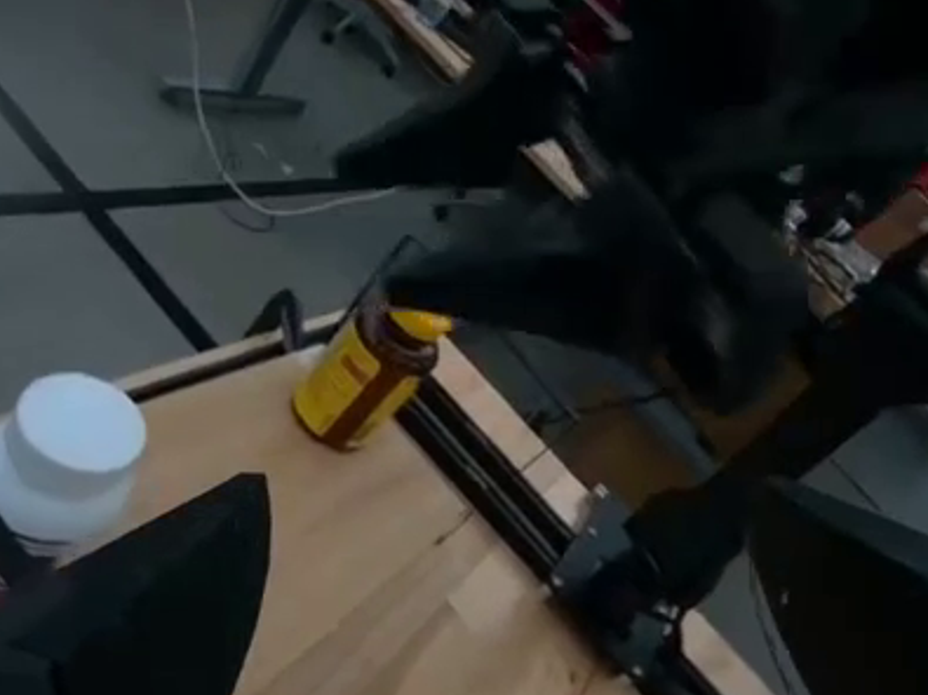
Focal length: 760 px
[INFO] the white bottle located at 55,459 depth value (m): 0.293
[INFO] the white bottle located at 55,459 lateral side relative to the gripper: left
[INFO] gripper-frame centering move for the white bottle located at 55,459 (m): left 0.166; down 0.072
